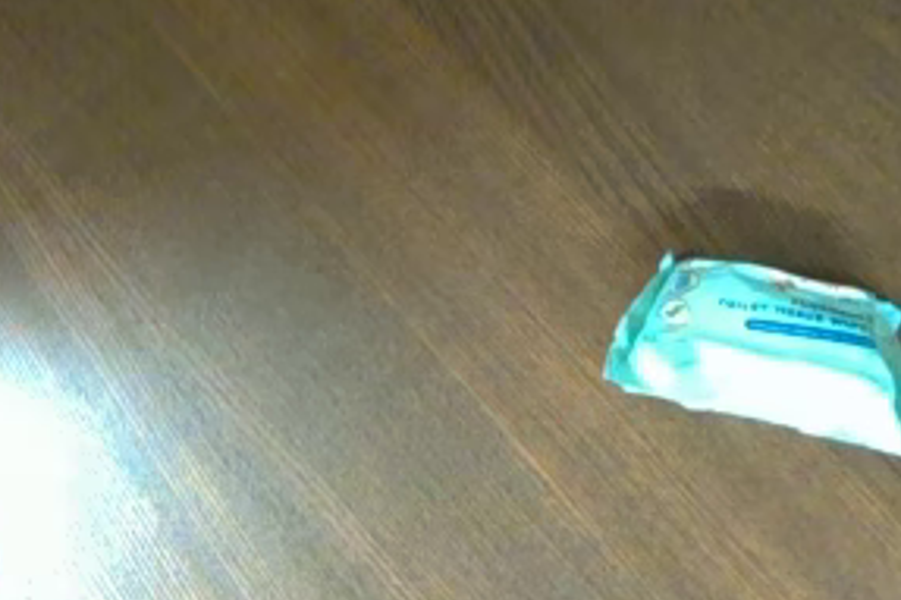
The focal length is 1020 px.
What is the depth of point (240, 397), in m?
0.453
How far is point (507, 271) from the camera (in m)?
0.458
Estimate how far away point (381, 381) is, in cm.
44.9
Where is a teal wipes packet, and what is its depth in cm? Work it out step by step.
Position in the image: (773, 350)
Edges: (765, 423), (799, 277)
Apparent span = sqrt((799 - 765)^2 + (423 - 277)^2) = 150 px
Actual span: about 6.0 cm
Distance from the camera = focal length * actual span / apparent span = 1020 * 6.0 / 150 = 40.8 cm
